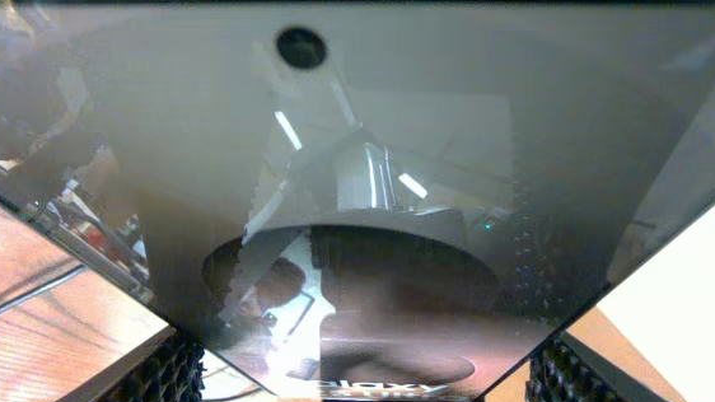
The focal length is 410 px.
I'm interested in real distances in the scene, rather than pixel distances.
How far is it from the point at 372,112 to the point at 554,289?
47 mm

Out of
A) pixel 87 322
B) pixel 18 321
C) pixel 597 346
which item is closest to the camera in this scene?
pixel 18 321

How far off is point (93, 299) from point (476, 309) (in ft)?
1.107

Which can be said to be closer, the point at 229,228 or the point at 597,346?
the point at 229,228

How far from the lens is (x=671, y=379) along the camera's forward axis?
2.643ft

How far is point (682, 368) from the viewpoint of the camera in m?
0.745

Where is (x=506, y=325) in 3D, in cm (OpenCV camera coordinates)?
(2.9, 2.4, 8.0)

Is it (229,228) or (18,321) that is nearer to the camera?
(229,228)

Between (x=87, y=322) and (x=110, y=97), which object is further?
(x=87, y=322)

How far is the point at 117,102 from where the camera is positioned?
0.048 metres

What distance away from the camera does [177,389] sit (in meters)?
0.083

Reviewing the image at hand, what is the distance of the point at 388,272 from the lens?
0.071 meters

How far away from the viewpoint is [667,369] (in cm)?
79.9

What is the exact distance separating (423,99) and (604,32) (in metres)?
0.019

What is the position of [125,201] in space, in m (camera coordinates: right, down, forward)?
(-0.034, 0.000, 0.061)

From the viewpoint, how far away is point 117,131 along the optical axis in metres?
0.051

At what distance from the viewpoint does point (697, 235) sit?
54.4cm

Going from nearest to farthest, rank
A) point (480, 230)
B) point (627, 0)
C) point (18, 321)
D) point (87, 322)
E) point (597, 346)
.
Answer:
point (627, 0) < point (480, 230) < point (18, 321) < point (87, 322) < point (597, 346)

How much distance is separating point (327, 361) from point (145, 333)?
13.71 inches

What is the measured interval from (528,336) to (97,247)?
82 mm

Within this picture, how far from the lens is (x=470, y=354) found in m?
0.092

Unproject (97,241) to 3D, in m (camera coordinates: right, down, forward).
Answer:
(-0.043, 0.007, 0.069)
